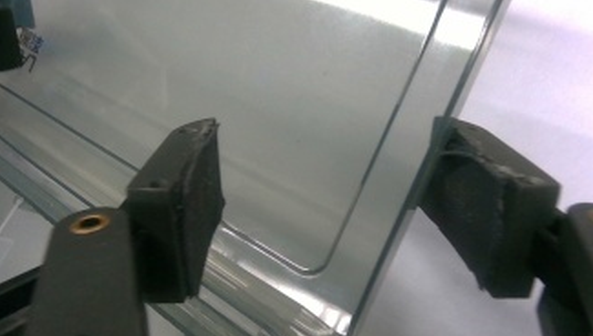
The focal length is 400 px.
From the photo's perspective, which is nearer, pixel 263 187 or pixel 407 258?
pixel 407 258

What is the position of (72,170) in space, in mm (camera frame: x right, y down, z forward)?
(-98, 1, 171)

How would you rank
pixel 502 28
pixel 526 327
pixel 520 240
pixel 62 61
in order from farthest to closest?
pixel 62 61
pixel 502 28
pixel 526 327
pixel 520 240

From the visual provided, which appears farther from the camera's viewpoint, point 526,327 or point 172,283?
point 526,327

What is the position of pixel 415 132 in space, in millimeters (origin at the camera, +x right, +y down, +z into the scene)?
(39, -12, 131)

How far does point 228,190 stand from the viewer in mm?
145

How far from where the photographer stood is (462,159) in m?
0.087

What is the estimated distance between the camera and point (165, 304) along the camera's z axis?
0.084 metres

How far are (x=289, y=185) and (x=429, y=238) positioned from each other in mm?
49

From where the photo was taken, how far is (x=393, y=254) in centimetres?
12.1

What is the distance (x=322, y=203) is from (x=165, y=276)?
0.215 ft

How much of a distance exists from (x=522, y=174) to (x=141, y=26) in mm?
179

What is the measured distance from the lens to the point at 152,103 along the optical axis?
0.171m

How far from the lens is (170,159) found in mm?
83

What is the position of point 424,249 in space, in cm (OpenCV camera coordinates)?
(3.8, 2.4, 11.9)

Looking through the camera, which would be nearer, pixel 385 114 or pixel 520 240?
pixel 520 240

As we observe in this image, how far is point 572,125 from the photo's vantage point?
11.8cm

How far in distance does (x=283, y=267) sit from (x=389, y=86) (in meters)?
0.072

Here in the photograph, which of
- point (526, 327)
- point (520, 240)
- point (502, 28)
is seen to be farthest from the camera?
point (502, 28)

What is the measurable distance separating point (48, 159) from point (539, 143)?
0.636 feet

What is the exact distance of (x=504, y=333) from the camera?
4.18 inches

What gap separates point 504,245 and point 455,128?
0.032 meters

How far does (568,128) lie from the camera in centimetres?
11.8
